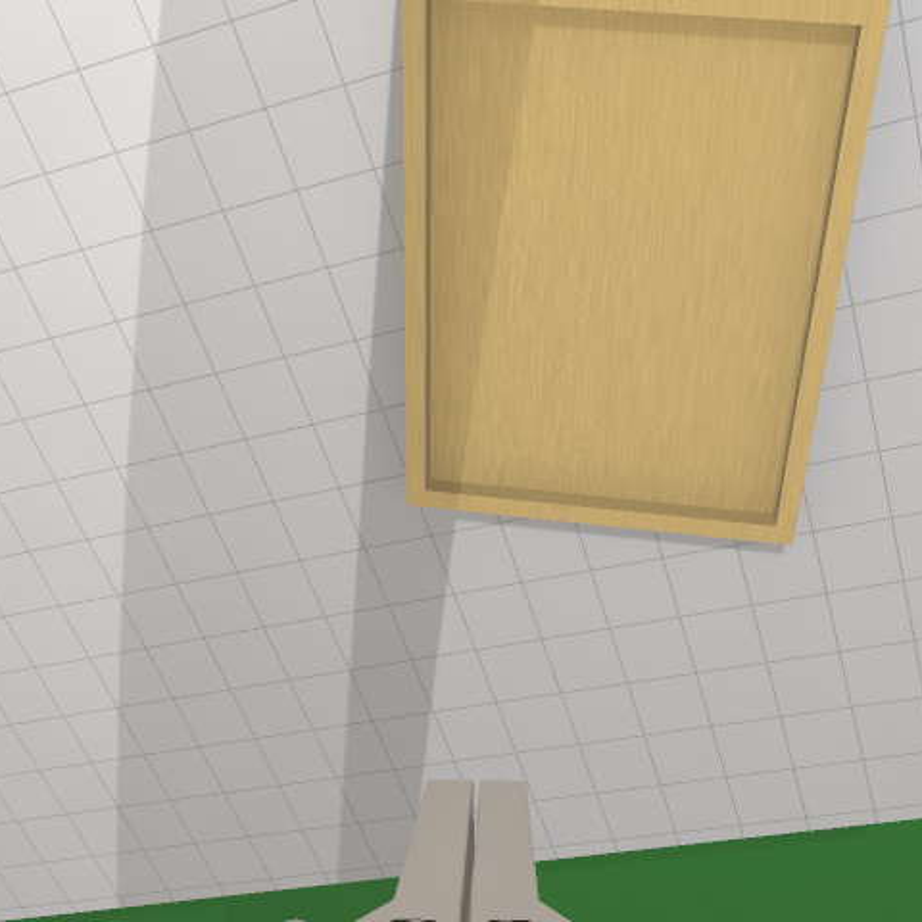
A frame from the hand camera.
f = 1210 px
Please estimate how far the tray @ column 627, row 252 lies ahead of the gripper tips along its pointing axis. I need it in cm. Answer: 23.6 cm
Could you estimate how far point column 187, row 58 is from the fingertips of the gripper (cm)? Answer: 29.0 cm
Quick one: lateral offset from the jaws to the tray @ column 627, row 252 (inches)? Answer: Right by 1.5 in
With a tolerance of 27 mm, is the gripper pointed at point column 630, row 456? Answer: Nope
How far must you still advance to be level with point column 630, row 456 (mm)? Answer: 251 mm
